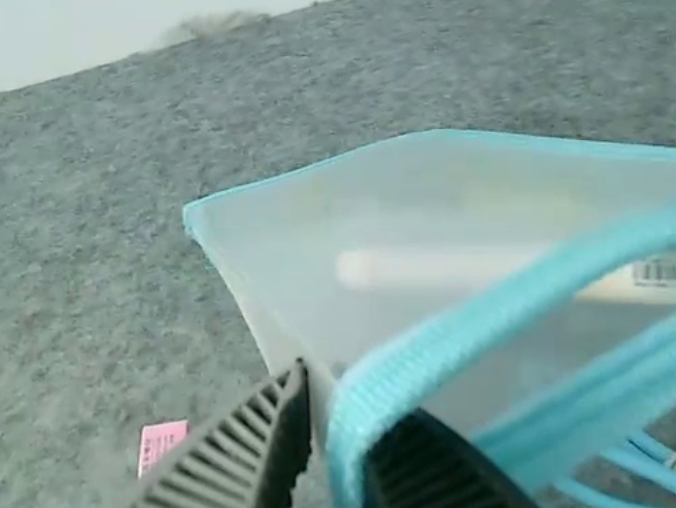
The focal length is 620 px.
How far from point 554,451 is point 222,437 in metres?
0.056

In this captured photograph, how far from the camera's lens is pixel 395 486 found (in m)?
0.089

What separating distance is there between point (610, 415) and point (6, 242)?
0.282m

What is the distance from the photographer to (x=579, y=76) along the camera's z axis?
0.956 feet

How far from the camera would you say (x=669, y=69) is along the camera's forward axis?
28.0 cm

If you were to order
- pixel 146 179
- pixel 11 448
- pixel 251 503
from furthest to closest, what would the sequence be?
pixel 146 179 → pixel 11 448 → pixel 251 503

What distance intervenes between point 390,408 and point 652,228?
0.052 m

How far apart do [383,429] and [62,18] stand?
1.254ft

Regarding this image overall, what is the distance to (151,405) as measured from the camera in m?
0.228

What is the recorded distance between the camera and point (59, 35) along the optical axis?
39.6 centimetres

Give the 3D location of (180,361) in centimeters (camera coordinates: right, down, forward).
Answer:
(-6.0, 4.1, 23.8)

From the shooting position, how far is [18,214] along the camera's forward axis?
31.1 cm

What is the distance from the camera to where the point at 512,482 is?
0.279ft

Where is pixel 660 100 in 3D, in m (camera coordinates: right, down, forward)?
(0.143, -0.068, 0.270)

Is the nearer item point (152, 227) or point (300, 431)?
point (300, 431)

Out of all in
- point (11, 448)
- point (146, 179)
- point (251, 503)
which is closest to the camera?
point (251, 503)

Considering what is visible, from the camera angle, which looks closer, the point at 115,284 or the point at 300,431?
the point at 300,431

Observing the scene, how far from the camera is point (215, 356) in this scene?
23.8 cm

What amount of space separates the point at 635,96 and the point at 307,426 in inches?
9.26

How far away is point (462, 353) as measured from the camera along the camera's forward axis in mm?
95

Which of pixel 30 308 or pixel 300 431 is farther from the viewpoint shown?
pixel 30 308

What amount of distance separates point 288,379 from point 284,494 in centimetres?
2.5

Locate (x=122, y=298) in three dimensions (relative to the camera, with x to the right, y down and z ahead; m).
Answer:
(-0.090, 0.019, 0.264)
